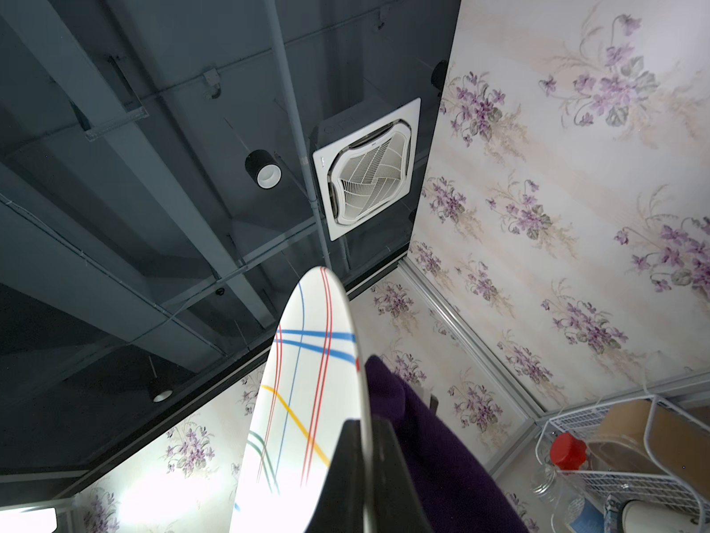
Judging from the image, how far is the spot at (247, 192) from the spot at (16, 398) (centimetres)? 220.6 centimetres.
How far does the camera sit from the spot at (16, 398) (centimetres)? 227.3 centimetres.
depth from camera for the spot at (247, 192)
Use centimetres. 267.3 centimetres.
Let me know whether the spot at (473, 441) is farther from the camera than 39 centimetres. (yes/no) Yes.
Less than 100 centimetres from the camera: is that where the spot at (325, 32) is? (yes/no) No.
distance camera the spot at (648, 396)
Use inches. 16.8 inches.
